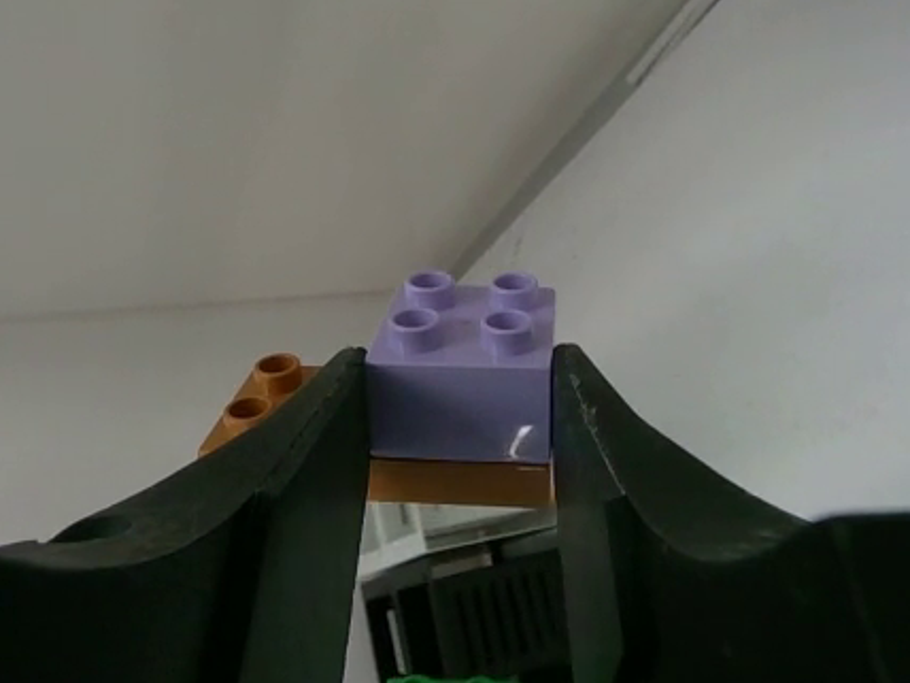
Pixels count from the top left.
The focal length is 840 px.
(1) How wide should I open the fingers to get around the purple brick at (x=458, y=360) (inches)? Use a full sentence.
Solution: In reality, the purple brick at (x=458, y=360) is 1.2 in wide.
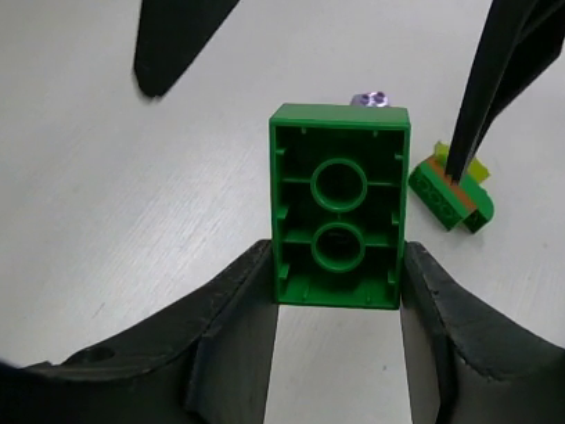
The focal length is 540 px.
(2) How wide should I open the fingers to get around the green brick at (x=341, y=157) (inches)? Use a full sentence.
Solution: In reality, the green brick at (x=341, y=157) is 1.3 in wide.
